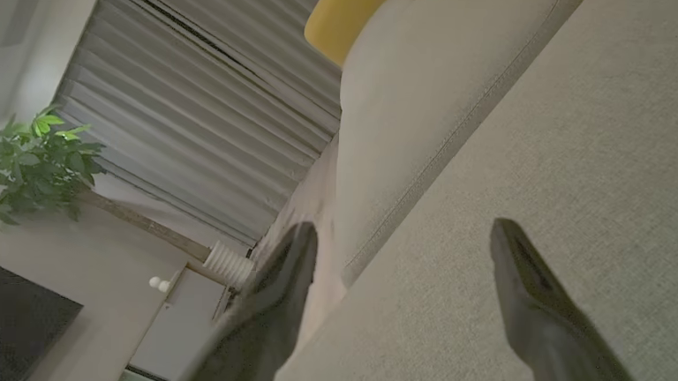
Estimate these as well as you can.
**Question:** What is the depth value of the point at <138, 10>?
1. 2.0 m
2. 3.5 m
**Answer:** 2.

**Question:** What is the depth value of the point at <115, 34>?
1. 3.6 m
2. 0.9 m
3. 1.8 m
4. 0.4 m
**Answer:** 1.

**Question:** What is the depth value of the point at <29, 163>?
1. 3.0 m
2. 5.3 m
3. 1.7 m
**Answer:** 1.

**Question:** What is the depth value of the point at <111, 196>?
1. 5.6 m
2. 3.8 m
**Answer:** 2.

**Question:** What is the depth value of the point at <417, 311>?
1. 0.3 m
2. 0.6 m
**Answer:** 1.

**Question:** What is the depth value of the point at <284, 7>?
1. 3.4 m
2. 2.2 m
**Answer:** 1.

